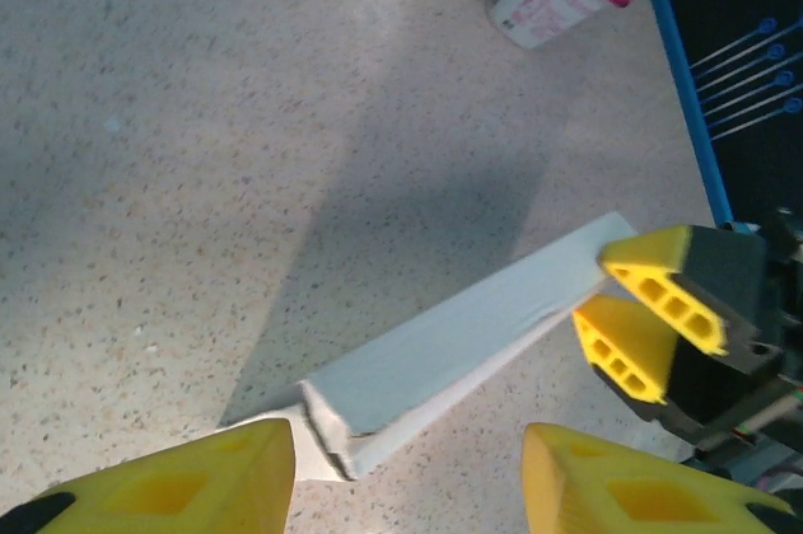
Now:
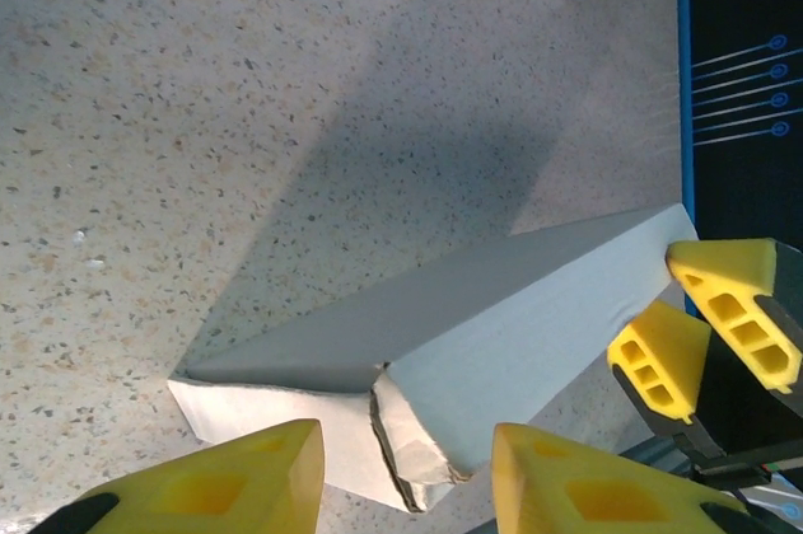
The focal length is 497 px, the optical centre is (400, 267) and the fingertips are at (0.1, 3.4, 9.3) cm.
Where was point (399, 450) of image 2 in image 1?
[327, 432]
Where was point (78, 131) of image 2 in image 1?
[128, 258]
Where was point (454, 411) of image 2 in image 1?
[359, 401]
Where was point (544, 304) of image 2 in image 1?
[448, 317]
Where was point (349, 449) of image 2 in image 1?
[302, 442]
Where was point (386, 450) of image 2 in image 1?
[321, 435]
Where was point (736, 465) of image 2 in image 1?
[718, 436]
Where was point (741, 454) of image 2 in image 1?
[714, 423]
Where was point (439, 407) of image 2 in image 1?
[346, 399]
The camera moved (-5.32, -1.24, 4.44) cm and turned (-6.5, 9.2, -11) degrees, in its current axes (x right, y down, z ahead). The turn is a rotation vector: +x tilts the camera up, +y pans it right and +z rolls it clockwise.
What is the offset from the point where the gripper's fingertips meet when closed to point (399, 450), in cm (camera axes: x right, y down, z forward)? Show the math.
In image 1: (327, 432)
Lens distortion: small
Corrected for the turn = (327, 432) rotated by (6.5, -9.2, 11) degrees = (221, 352)
Shift in x = 221 − 399 = -178 px
Pixels from centre = 221 − 400 = -179 px
Depth = (focal length × move right − pixels from centre × move ahead) ÷ shift = (497 × (-5.32) − (-179) × 4.44) ÷ (-178) = (-2644.04 − (-794.76)) ÷ (-178) = -1849.28 ÷ (-178) = 10.4 cm
Right of the camera = (x − centre x) × depth ÷ focal length = (399 − 400) × 10.4 ÷ 497 = 0.0 cm
Down from the camera = (y − centre y) × depth ÷ focal length = (450 − 267) × 10.4 ÷ 497 = 3.8 cm
Offset = (right, down, depth) − fingertips = (0.0, 3.8, 10.4) − (0.1, 3.4, 9.3) = (-0.1, 0.4, 1.1) cm
Between the fingers? maybe
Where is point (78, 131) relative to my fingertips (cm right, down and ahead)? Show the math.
In image 1: (128, 258)
Lens distortion: small
Corrected for the turn = (128, 258) rotated by (6.5, -9.2, 11) degrees = (22, 130)
Shift in x = 22 − 78 = -56 px
Pixels from centre = 22 − 400 = -378 px
Depth = (focal length × move right − pixels from centre × move ahead) ÷ shift = (497 × (-5.32) − (-378) × 4.44) ÷ (-56) = (-2644.04 − (-1678.32)) ÷ (-56) = -965.72 ÷ (-56) = 17.2 cm
Right of the camera = (x − centre x) × depth ÷ focal length = (78 − 400) × 17.2 ÷ 497 = -11.1 cm
Down from the camera = (y − centre y) × depth ÷ focal length = (131 − 267) × 17.2 ÷ 497 = -4.7 cm
Offset = (right, down, depth) − fingertips = (-11.1, -4.7, 17.2) − (0.1, 3.4, 9.3) = (-11.2, -8.1, 7.9) cm
Between the fingers? no
